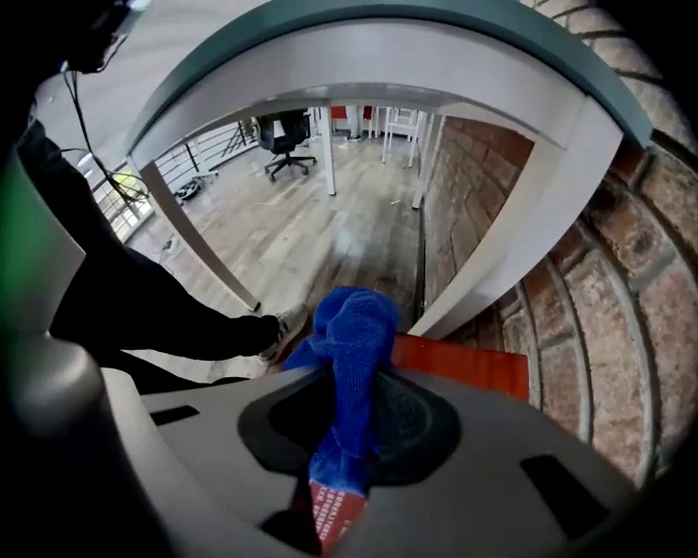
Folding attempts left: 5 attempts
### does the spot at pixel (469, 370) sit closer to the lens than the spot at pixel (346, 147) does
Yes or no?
yes

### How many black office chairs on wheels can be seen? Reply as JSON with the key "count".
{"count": 1}

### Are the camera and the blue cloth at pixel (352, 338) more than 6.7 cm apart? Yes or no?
yes

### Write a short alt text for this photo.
A gripper holds a blue cloth near a brick wall, with a white-legged table ahead.

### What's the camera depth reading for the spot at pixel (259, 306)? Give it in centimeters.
76.1 cm.

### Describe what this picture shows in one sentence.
A wide-angle view from a gripper shows a blue cloth held in its jaws, a person's leg in dark trousers on the left, a brick wall on the right, and a wood-look floor beyond a table.

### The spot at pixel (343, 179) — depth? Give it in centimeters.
The spot at pixel (343, 179) sits about 158.3 cm away.

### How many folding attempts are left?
There are 5 attempts left.

